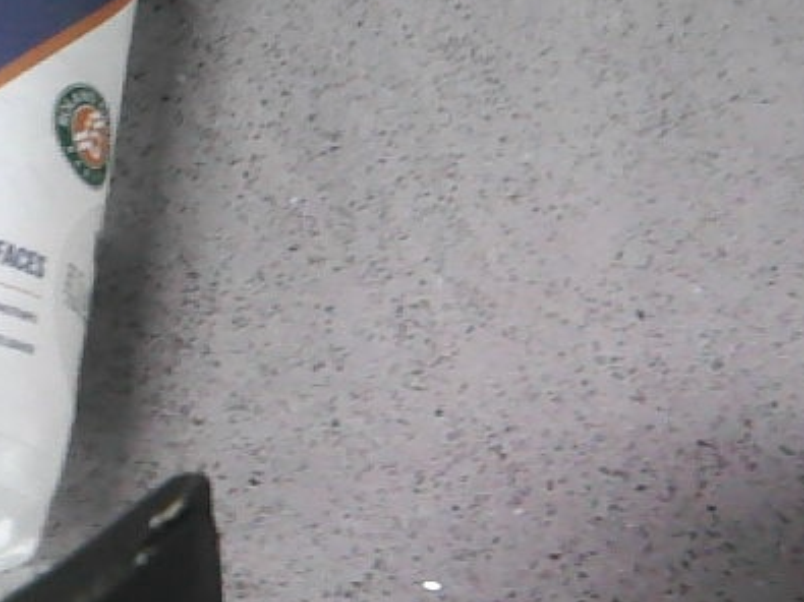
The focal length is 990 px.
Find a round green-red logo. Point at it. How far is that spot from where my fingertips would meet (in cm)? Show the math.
Where the fingertips would meet: pixel (554, 541), depth ≈ 11.7 cm
Round green-red logo: pixel (82, 118), depth ≈ 29.5 cm
Ahead = object depth - fingertip depth = 29.5 - 11.7 = 17.8 cm
Right of the fingertips ≈ -13.8 cm
Down from the fingertips ≈ -7.7 cm
Distance = sqrt(ahead^2 + right^2 + down^2) = sqrt(17.8^2 + (-13.8)^2 + (-7.7)^2) = 23.8 cm
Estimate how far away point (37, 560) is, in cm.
28.6
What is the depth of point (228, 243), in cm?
32.5
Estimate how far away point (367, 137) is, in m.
0.339
